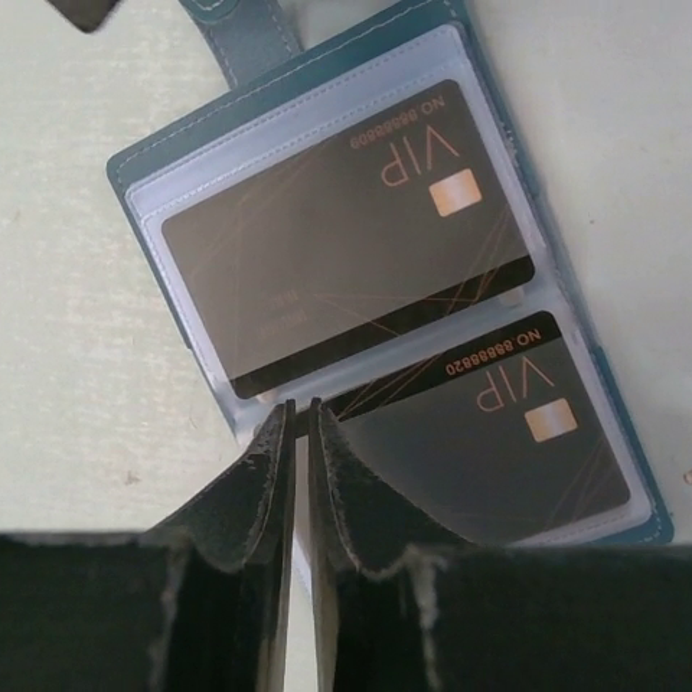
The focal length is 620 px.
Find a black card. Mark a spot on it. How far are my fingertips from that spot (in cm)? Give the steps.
Where the fingertips would meet: at (300, 417), depth ≈ 14.9 cm
Black card: at (358, 241), depth ≈ 16.0 cm
Forward = object depth − fingertip depth = 16.0 − 14.9 = 1.1 cm
Right of the fingertips ≈ 1.5 cm
Down from the fingertips ≈ -4.4 cm
Straight-line distance = √(forward² + right² + down²) = √(1.1² + 1.5² + (-4.4)²) = 4.8 cm
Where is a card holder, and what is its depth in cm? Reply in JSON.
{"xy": [329, 201], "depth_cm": 16.0}
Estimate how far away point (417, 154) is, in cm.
15.5
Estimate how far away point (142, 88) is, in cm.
17.4
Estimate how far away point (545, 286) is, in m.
0.157
